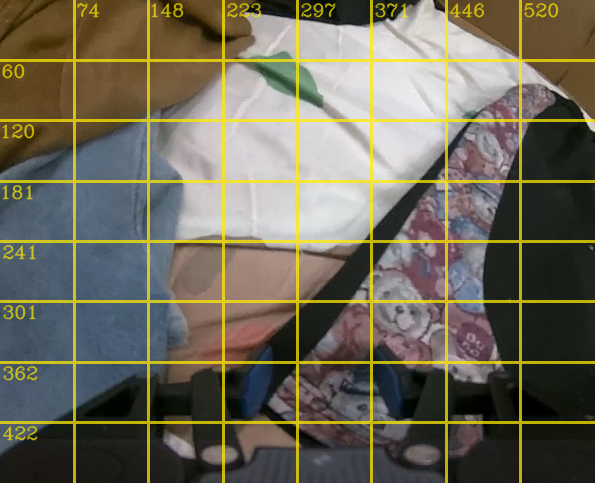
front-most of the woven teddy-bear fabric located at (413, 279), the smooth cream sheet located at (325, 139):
The woven teddy-bear fabric
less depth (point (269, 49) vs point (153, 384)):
Point (153, 384)
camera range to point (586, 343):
0.193 m
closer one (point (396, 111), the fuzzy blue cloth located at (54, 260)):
The fuzzy blue cloth located at (54, 260)
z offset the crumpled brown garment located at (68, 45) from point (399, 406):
0.046 m
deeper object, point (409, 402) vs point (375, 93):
Point (375, 93)
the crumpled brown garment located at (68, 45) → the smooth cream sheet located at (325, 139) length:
0.182 m
